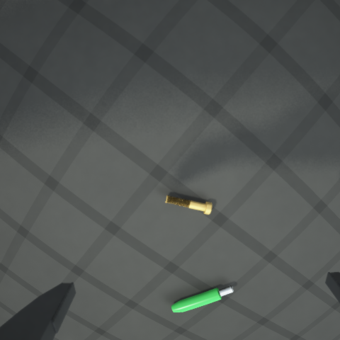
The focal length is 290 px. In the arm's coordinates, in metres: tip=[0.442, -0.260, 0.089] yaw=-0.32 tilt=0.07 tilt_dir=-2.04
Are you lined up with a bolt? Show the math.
Bolt: at (191, 204)
Where the gripper would land: (195, 207)
Gap right in the picture ~ -0.003 m
Gap up in the picture ~ 0.002 m
Picture right, in the arm's axes = (cos(yaw), sin(yaw)) = (cos(-0.32), sin(-0.32)) = (0.949, -0.315)
Picture up, in the arm's axes = (-sin(yaw), cos(yaw)) = (0.315, 0.949)
Move = gap right * picture right + gap up * picture up = -0.003 * (0.949, -0.315) + 0.002 * (0.315, 0.949) = (-0.002, 0.003) m
New position = tip + move = (0.442, -0.260) + (-0.002, 0.003) = (0.440, -0.257) m
Length of the move = sqrt((-0.002)**2 + 0.003**2) = 0.004 m
Lined up (within 0.02 m)? 0.004 < 0.02, so yes
